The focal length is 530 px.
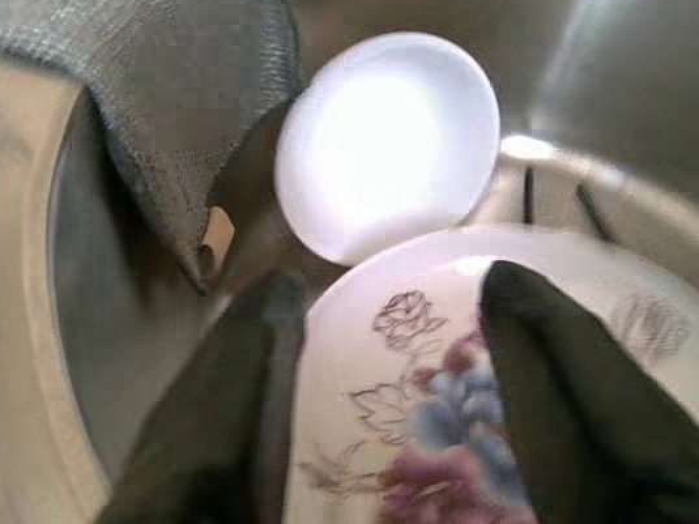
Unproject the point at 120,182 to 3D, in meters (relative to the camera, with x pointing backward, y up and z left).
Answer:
(-0.166, 0.025, 0.073)

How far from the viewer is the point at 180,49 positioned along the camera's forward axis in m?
0.185

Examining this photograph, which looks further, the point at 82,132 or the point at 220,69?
the point at 220,69

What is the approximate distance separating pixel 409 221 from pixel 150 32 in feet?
0.538

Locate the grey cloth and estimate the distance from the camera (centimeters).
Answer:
[175, 71], 18.4 centimeters

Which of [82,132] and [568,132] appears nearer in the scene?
[82,132]

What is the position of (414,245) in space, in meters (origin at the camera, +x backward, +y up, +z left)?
(-0.251, 0.008, -0.031)

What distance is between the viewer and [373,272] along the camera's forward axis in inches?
9.52

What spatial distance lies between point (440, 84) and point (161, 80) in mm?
156

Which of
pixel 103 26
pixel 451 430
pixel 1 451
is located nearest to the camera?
pixel 1 451

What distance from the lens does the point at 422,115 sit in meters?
0.287

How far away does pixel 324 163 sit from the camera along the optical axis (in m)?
0.273

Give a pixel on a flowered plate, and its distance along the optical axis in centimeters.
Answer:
(448, 464), 18.7 centimeters

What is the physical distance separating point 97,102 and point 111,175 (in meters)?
0.022

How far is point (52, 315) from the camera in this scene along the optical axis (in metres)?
0.112

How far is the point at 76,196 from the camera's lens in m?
0.141

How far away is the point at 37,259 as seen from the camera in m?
0.118

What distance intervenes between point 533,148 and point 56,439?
30.3 centimetres

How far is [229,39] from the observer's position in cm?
21.2
